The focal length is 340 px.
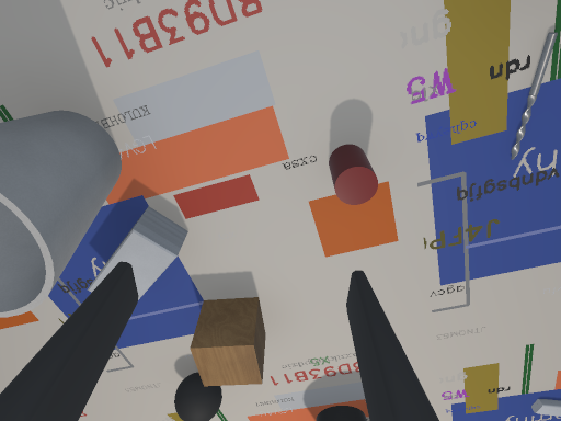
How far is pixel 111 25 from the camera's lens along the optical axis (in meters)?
0.166

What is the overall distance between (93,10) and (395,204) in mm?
191

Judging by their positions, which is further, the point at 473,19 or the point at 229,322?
the point at 229,322

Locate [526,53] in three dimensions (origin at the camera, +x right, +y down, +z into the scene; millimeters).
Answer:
(121, -77, 168)

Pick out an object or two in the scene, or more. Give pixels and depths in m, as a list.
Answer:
- block (147, 250): 0.202 m
- cup (49, 198): 0.131 m
- cap (352, 174): 0.170 m
- ball (197, 399): 0.276 m
- cube (229, 342): 0.226 m

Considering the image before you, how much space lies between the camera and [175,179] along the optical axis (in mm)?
208

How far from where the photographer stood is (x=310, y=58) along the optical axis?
0.563 ft

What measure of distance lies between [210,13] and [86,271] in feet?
0.639

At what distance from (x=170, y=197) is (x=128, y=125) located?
0.160ft

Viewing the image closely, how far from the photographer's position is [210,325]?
0.787 ft

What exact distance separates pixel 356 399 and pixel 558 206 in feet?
0.774

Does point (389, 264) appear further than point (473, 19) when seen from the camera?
Yes

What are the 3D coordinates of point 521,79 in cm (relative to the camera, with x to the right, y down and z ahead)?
(12.2, -6.7, 17.5)

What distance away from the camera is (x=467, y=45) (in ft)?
0.548

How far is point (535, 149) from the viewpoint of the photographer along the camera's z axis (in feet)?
0.635

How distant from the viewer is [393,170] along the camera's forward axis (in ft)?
0.663

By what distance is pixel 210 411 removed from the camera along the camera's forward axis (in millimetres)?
280

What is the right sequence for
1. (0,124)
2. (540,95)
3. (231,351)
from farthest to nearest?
(231,351)
(540,95)
(0,124)
